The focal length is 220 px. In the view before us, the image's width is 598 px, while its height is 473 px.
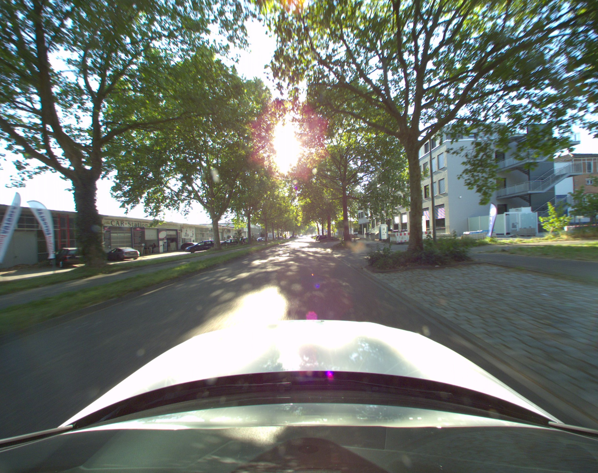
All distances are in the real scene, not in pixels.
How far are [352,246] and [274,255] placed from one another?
30.3ft

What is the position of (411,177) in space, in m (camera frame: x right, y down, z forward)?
(4.52, -2.37, 9.39)

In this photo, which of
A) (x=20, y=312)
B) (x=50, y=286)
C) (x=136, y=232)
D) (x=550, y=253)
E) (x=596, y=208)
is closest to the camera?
(x=20, y=312)

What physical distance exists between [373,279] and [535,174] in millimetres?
30583

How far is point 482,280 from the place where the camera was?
6172 mm

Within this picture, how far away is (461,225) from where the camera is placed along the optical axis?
1094 inches

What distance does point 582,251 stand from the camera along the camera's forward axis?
8.97 metres

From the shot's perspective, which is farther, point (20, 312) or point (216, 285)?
point (216, 285)

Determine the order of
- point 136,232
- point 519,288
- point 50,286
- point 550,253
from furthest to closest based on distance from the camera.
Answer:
point 136,232, point 550,253, point 50,286, point 519,288

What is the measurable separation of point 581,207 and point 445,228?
11192 mm

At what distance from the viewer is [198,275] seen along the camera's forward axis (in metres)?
9.90

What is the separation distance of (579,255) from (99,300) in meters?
15.7

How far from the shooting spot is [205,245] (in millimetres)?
30217

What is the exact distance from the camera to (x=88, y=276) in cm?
889

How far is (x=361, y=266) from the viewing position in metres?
10.1

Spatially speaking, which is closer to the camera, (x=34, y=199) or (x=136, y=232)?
(x=34, y=199)

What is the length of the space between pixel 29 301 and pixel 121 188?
58.6 feet

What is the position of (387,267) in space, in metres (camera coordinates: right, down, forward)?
(3.31, 1.27, 8.83)

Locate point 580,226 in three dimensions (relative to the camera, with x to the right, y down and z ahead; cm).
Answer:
(1969, -57, 1588)

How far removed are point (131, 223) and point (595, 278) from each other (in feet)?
134

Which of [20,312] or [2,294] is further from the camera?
[2,294]

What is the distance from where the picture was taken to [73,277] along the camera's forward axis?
28.1ft

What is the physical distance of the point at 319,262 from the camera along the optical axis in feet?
41.8
